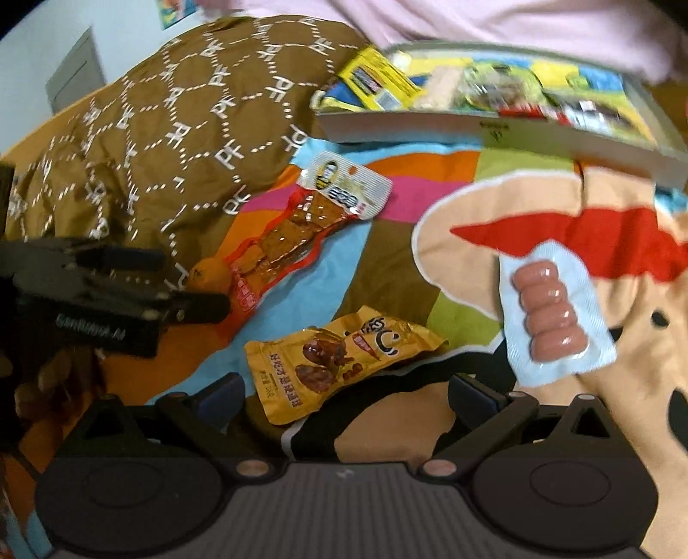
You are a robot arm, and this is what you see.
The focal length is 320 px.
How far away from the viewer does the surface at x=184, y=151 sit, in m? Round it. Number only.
0.31
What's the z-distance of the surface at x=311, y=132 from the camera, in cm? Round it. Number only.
32
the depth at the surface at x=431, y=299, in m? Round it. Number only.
0.20
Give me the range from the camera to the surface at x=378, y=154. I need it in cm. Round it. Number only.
28
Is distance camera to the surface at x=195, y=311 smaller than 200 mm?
Yes
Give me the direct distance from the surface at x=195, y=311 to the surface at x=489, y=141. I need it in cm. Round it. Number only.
24
